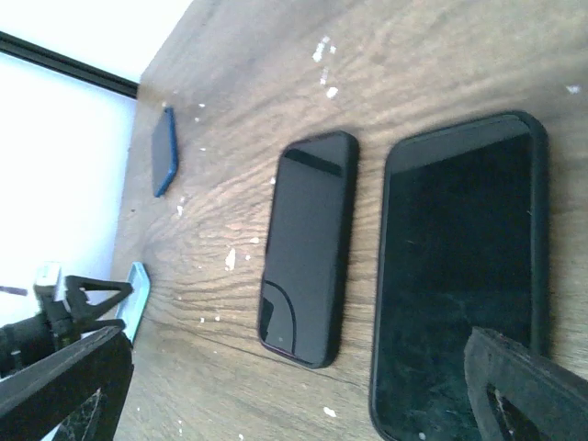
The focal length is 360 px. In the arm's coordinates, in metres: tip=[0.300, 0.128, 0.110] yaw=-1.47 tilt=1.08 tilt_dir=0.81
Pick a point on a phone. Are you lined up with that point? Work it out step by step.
Phone: pixel (308, 248)
Where the gripper would land, going straight down: (462, 343)
Error right in the image: about -0.096 m
Error up in the image: about 0.057 m
Image right, in the arm's axes = (cos(yaw), sin(yaw)) = (cos(-1.47), sin(-1.47)) = (0.101, -0.995)
Image up, in the arm's axes = (-sin(yaw), cos(yaw)) = (0.995, 0.101)
Move = error right * image right + error up * image up = -0.096 * (0.101, -0.995) + 0.057 * (0.995, 0.101) = (0.047, 0.101) m
Goal = tip + move = (0.300, 0.128) + (0.047, 0.101) = (0.347, 0.229) m
Length of the move = sqrt(0.047^2 + 0.101^2) = 0.111 m
Lined up (within 0.02 m)? 0.111 >= 0.02, so no
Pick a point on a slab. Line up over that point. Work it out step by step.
Slab: pixel (459, 276)
Where the gripper would land, going straight down: (462, 343)
Error right in the image: about 0.003 m
Error up in the image: about 0.028 m
Image right, in the arm's axes = (cos(yaw), sin(yaw)) = (cos(-1.47), sin(-1.47)) = (0.101, -0.995)
Image up, in the arm's axes = (-sin(yaw), cos(yaw)) = (0.995, 0.101)
Move = error right * image right + error up * image up = 0.003 * (0.101, -0.995) + 0.028 * (0.995, 0.101) = (0.028, 0.000) m
Goal = tip + move = (0.300, 0.128) + (0.028, 0.000) = (0.328, 0.128) m
Length of the move = sqrt(0.028^2 + 0.000^2) = 0.028 m
Lined up before moving (within 0.02 m)? 0.028 >= 0.02, so no
